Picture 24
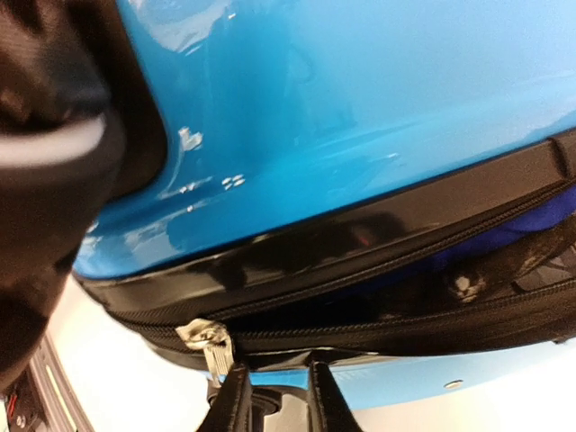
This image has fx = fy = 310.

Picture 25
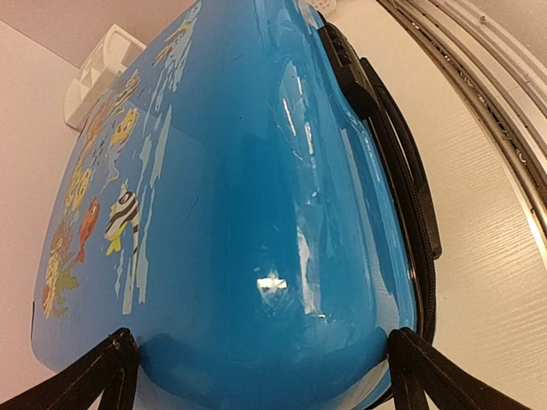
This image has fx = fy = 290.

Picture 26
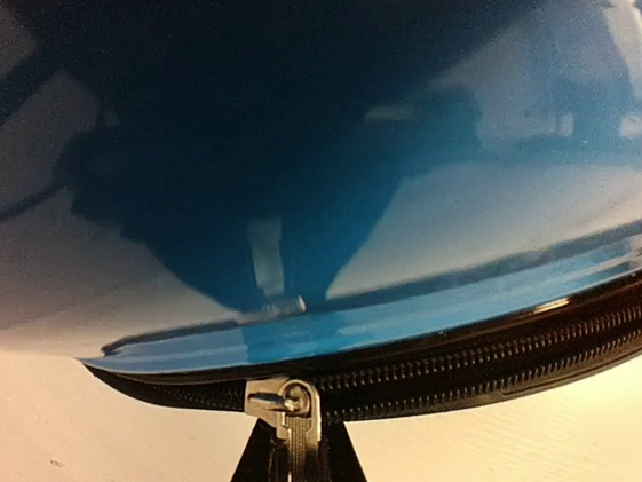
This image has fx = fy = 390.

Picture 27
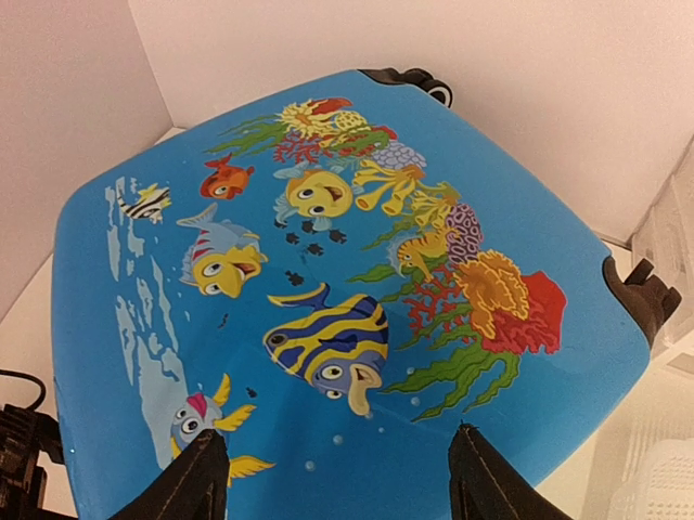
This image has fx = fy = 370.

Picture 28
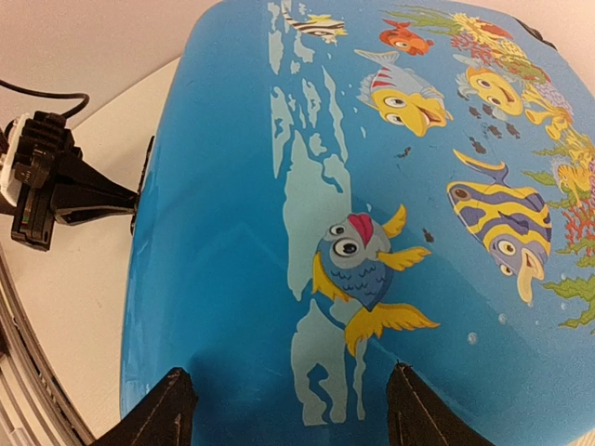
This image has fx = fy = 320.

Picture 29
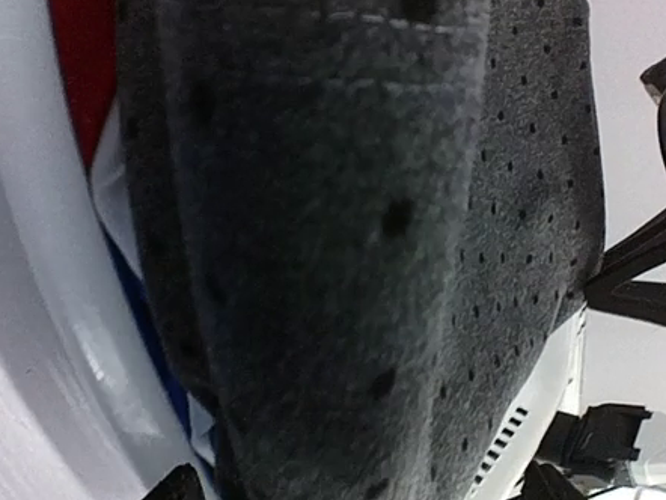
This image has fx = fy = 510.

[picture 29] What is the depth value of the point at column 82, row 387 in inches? 7.2 inches
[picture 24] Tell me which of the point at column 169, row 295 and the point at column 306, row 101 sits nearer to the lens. The point at column 306, row 101
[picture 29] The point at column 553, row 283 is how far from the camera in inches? 8.5 inches
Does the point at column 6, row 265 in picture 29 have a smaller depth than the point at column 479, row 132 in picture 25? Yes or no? Yes
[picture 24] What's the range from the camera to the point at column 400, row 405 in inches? 6.7 inches
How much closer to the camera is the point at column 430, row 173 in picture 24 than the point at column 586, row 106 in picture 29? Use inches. 6.2 inches
